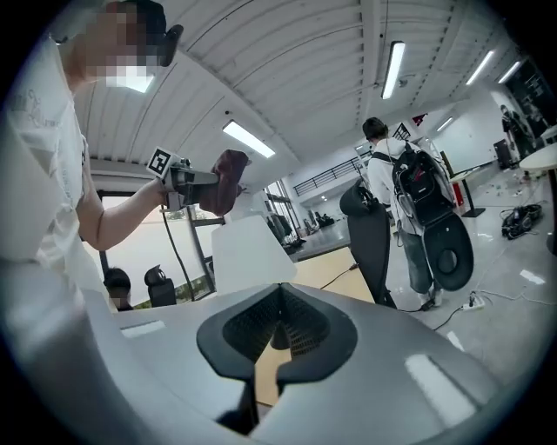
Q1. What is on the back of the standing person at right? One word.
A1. Backpack

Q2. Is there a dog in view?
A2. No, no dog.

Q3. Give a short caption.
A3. Gripper view of people in a bright workspace

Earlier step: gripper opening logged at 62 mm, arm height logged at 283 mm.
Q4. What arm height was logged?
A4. 283 mm

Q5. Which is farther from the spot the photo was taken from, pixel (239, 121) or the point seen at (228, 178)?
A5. Pixel (239, 121).

